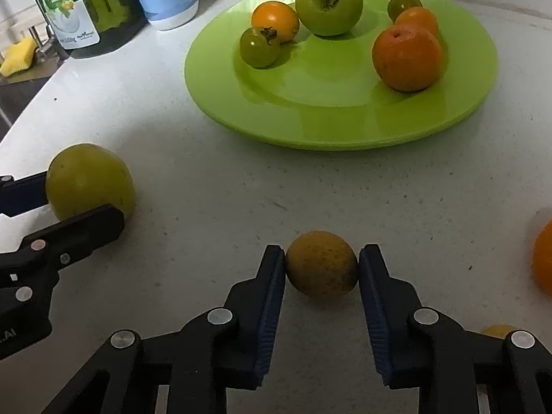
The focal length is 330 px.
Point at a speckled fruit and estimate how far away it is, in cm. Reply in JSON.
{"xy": [321, 263], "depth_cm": 11.3}
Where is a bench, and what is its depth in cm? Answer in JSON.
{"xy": [424, 183], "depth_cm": 16.2}
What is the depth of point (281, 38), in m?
0.228
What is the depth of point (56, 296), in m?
0.131
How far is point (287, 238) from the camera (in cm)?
14.9
